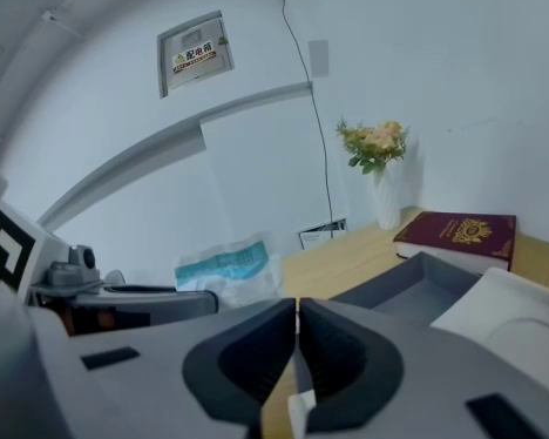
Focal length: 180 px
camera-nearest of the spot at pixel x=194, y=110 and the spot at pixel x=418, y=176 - The spot at pixel x=418, y=176
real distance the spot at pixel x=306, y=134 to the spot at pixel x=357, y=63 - 438 millimeters
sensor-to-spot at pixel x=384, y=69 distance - 397 millimeters
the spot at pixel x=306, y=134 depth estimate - 896 millimeters
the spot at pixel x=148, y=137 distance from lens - 886 millimeters
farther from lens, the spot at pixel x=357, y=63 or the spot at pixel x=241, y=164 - The spot at pixel x=241, y=164
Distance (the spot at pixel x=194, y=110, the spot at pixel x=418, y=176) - 1079 millimeters
